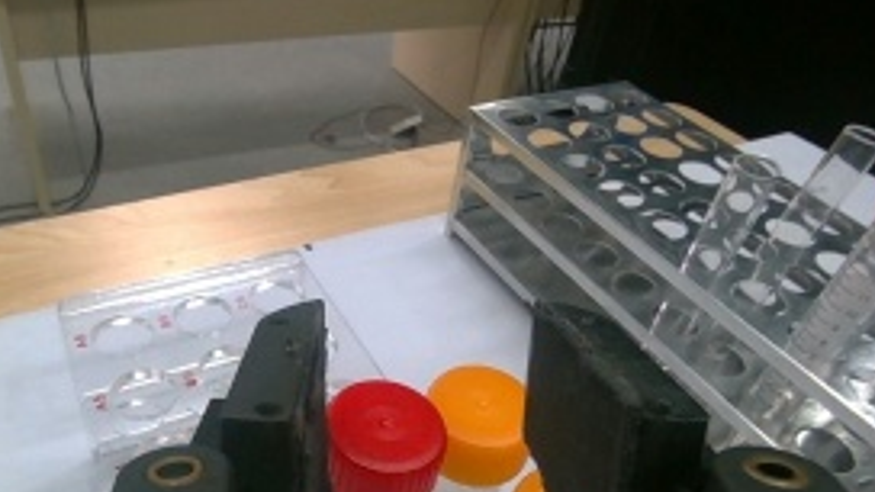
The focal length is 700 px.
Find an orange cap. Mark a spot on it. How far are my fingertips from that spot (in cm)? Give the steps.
Where the fingertips would meet: pixel (418, 363), depth ≈ 11.2 cm
Orange cap: pixel (477, 393), depth ≈ 12.6 cm
Ahead = object depth - fingertip depth = 12.6 - 11.2 = 1.4 cm
Right of the fingertips ≈ 1.2 cm
Down from the fingertips ≈ 0.6 cm
Total distance = sqrt(ahead^2 + right^2 + down^2) = sqrt(1.4^2 + 1.2^2 + 0.6^2) = 1.9 cm
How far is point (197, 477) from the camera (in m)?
0.07
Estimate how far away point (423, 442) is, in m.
0.11
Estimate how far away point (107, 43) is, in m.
1.32
